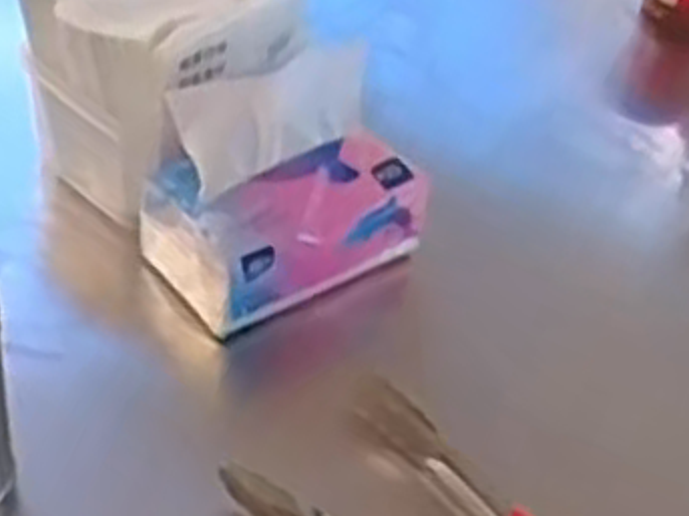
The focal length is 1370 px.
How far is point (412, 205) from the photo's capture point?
0.852m

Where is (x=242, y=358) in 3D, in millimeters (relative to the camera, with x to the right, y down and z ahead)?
(-62, 60, 825)

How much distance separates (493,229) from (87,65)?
387 mm

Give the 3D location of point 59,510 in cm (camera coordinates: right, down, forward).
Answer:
(-17.3, 15.3, 81.2)

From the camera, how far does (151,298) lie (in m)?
0.864

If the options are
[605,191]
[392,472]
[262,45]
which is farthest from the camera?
[605,191]

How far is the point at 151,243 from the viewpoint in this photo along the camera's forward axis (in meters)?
0.859

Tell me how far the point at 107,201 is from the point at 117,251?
0.039 metres

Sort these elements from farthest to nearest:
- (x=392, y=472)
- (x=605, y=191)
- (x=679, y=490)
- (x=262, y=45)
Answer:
(x=679, y=490) > (x=605, y=191) > (x=262, y=45) > (x=392, y=472)

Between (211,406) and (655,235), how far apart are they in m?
0.378

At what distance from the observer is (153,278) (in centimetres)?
86.3

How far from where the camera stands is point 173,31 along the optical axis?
847mm

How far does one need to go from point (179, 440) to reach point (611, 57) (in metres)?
0.515

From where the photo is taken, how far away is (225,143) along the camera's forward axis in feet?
2.604

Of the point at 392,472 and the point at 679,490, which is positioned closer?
the point at 392,472

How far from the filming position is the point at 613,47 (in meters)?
1.117

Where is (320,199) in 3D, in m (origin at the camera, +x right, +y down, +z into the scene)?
(-0.015, -0.034, 0.820)

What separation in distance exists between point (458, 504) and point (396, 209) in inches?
7.51

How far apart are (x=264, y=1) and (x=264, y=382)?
0.742 feet

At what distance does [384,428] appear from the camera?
79.1 centimetres

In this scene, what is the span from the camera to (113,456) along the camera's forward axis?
0.801 metres

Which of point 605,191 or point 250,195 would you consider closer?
point 250,195
